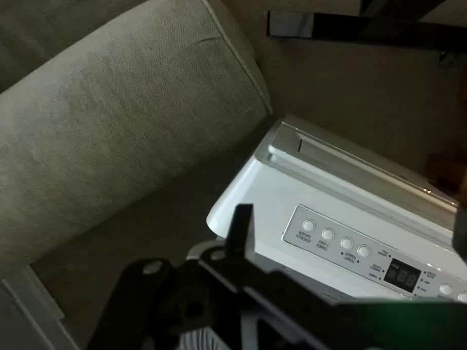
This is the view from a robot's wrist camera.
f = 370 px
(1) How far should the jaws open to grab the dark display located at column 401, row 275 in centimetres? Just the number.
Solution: 3.9
